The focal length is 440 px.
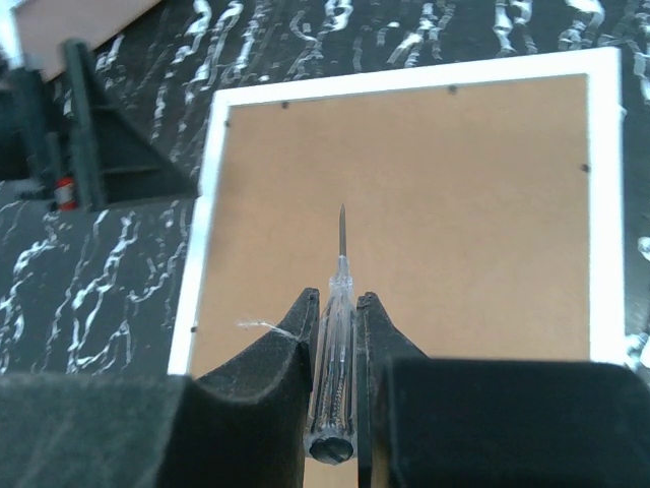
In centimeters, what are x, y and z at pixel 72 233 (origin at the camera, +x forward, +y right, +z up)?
(50.7, -27.6, 1.2)

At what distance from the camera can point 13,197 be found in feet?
1.847

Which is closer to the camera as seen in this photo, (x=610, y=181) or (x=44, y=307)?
(x=610, y=181)

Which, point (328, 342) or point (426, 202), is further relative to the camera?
point (426, 202)

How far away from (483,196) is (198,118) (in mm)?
308

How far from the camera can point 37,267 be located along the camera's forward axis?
1.701 ft

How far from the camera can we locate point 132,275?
460 mm

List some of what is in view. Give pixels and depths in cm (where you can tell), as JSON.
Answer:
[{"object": "clear-handled screwdriver", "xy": [333, 386]}, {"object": "backing board", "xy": [419, 193], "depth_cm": 33.3}]

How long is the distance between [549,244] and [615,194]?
53 mm

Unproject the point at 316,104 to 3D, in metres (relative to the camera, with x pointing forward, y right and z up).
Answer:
(0.389, -0.007, 0.122)

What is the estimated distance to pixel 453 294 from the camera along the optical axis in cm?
30.7

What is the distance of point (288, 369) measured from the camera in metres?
0.082

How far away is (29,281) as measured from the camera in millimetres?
518

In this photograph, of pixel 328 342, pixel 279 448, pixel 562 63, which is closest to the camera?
pixel 279 448

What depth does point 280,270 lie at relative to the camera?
36.7 cm

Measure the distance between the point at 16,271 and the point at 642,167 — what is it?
0.628m

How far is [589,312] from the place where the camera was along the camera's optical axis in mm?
268

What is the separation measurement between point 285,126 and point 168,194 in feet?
0.412
